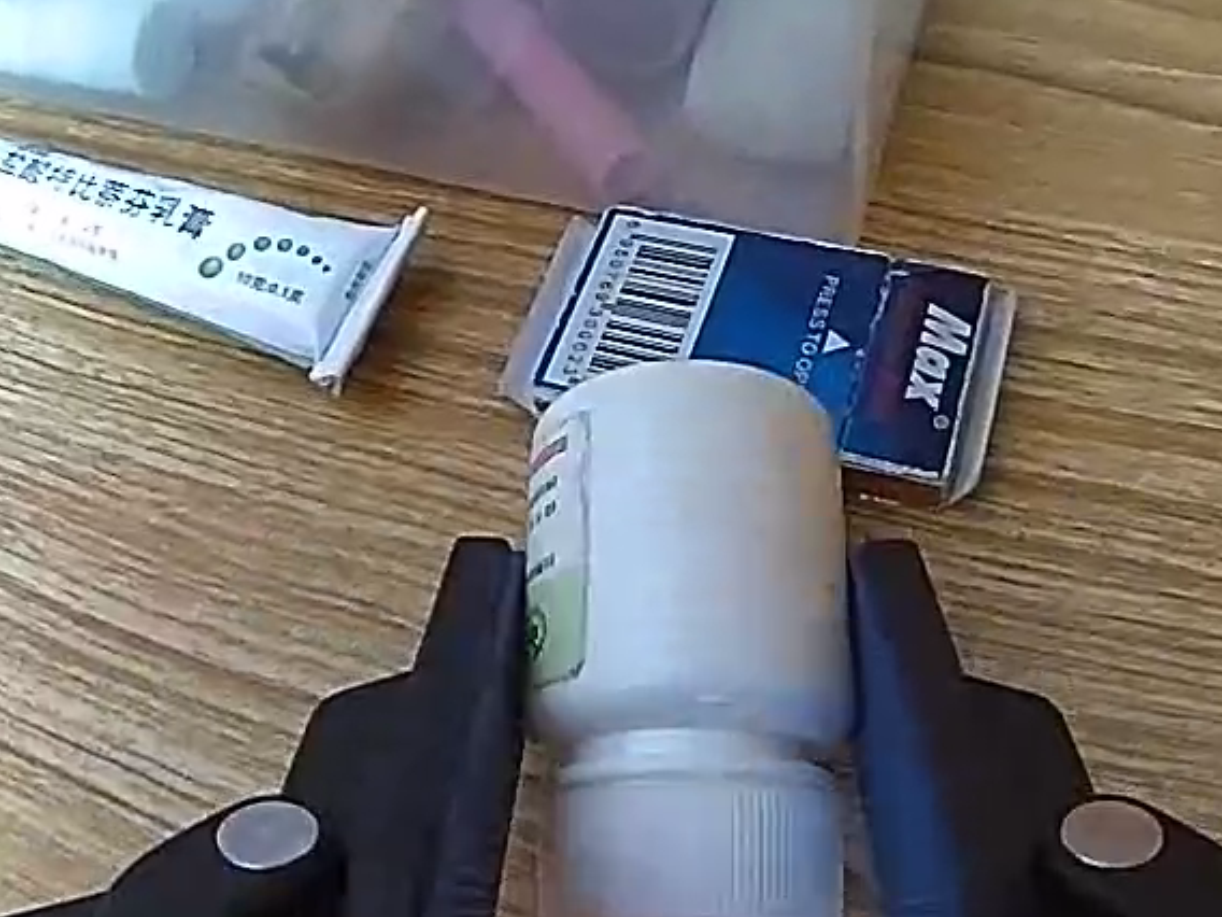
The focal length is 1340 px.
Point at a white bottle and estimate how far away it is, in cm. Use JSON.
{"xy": [691, 621], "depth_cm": 10.3}
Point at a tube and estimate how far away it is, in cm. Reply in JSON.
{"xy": [285, 280], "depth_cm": 15.5}
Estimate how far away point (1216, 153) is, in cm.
16.4
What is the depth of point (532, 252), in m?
0.17
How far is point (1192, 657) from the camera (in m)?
0.12
